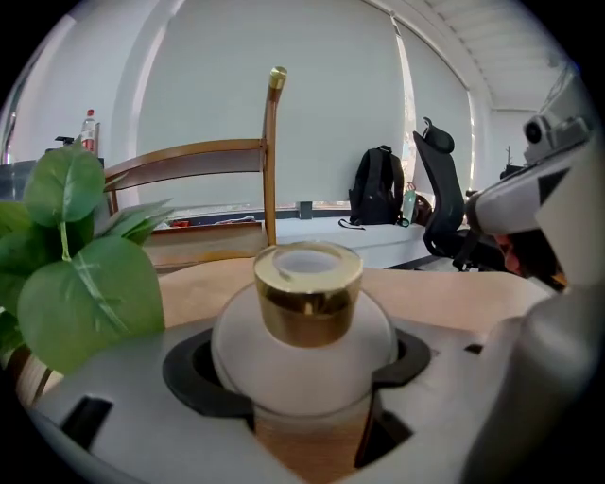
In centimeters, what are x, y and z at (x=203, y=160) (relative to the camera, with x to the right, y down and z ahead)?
(-22.6, -18.8, 26.0)

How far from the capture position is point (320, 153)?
746mm

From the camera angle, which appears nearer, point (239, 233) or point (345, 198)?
point (239, 233)

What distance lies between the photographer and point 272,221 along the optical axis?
31.1cm

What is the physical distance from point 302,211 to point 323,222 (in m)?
0.147

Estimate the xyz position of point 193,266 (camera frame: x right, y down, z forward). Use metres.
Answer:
(-0.242, 0.052, 0.268)

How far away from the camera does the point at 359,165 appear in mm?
771

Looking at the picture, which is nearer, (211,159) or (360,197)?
(211,159)

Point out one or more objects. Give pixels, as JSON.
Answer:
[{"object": "small round white container", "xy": [304, 340]}]

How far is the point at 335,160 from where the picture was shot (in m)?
0.781

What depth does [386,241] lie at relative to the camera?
814mm

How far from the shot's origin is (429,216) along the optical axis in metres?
0.877

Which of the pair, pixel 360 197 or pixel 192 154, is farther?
pixel 360 197

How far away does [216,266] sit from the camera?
249 millimetres

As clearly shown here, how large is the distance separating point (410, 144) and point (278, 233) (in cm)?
129.2

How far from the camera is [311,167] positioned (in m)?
0.763

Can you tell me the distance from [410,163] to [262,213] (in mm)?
1256

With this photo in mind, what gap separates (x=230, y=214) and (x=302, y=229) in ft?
1.453
